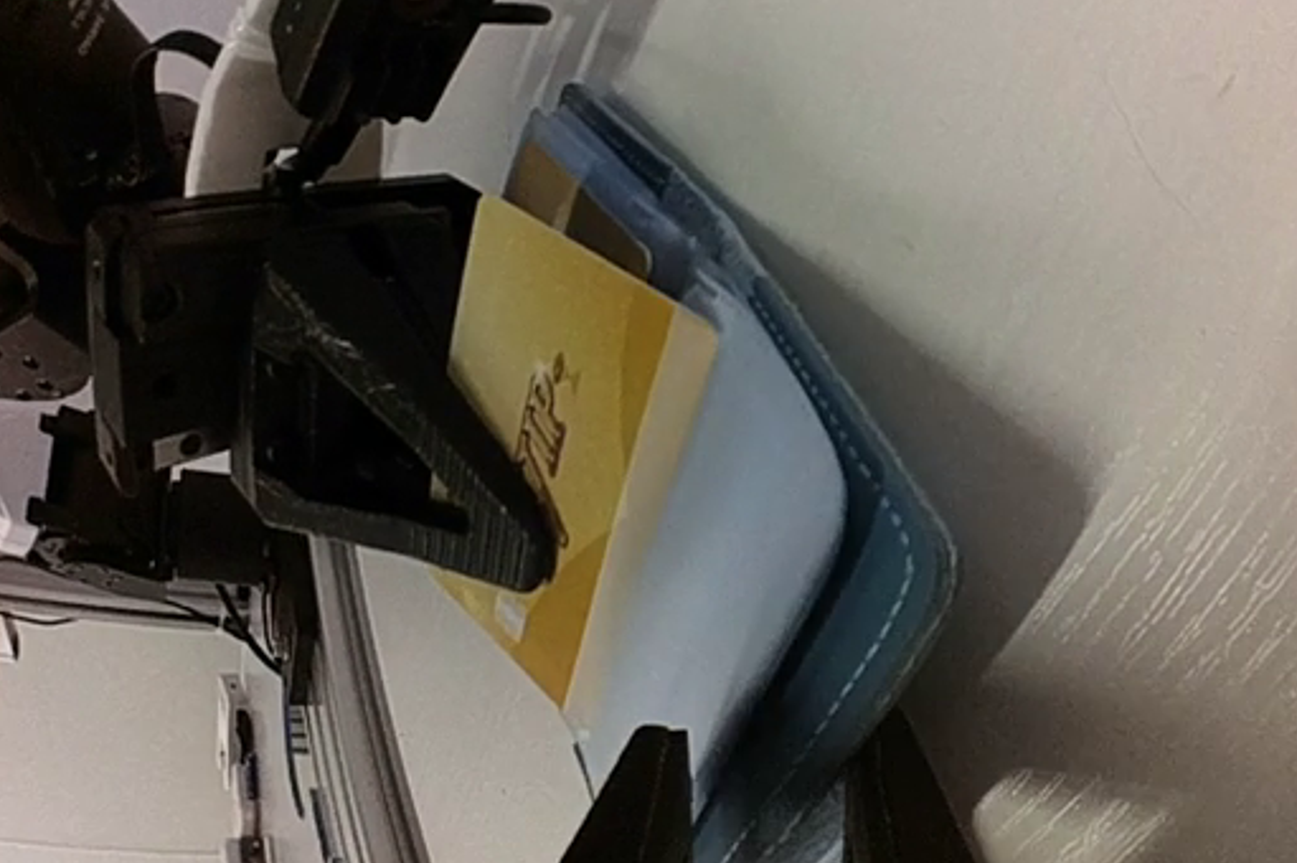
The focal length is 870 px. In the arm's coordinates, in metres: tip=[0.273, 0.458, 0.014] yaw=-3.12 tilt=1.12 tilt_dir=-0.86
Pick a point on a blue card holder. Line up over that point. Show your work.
Blue card holder: at (772, 823)
Spot straight below the gripper: (773, 756)
Error right in the image: about -0.001 m
Error up in the image: about -0.009 m
Image right, in the arm's axes = (cos(yaw), sin(yaw)) = (cos(-3.12), sin(-3.12)) = (-1.000, -0.022)
Image up, in the arm's axes = (-sin(yaw), cos(yaw)) = (0.022, -1.000)
Move = error right * image right + error up * image up = -0.001 * (-1.000, -0.022) + (-0.009) * (0.022, -1.000) = (0.001, 0.009) m
Goal = tip + move = (0.273, 0.458) + (0.001, 0.009) = (0.274, 0.467) m
Distance to move = sqrt(0.001^2 + 0.009^2) = 0.009 m
Lined up already (within 0.02 m)? 0.009 < 0.02, so yes
